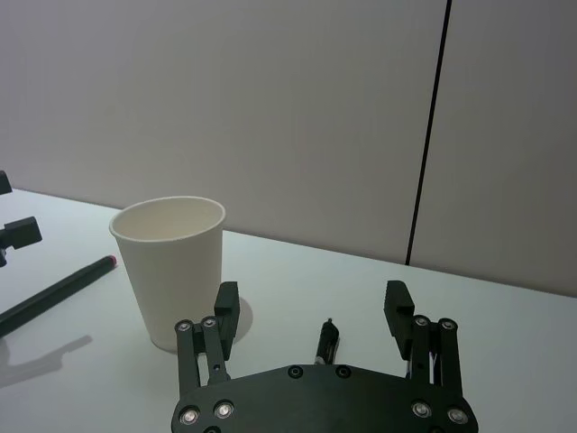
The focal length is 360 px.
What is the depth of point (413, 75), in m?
0.355
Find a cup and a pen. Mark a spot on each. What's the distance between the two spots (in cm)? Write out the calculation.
Cup: at (185, 281), depth ≈ 26.8 cm
Pen: at (42, 301), depth ≈ 34.2 cm
Gap in the image plane ≈ 16.5 cm
Depth gap = 34.2 - 26.8 = 7.4 cm
Distance = sqrt(gap in the image plane^2 + depth gap^2) = sqrt(16.5^2 + 7.4^2) = 18.1 cm
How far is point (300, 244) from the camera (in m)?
0.488
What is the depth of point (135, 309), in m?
0.352
